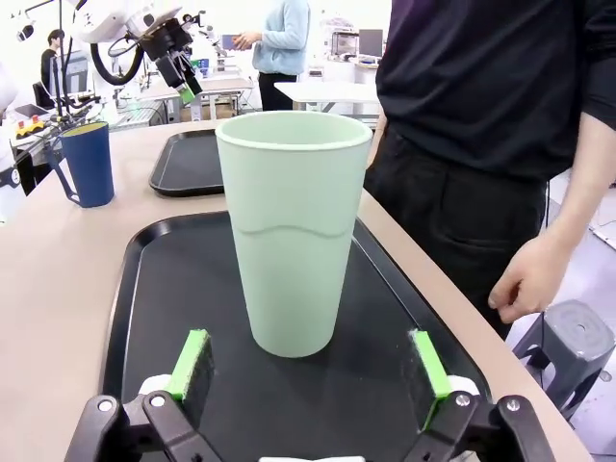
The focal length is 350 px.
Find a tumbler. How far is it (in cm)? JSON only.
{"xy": [293, 232], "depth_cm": 18.2}
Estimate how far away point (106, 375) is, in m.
0.205
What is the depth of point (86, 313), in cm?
27.6
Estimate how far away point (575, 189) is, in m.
0.314
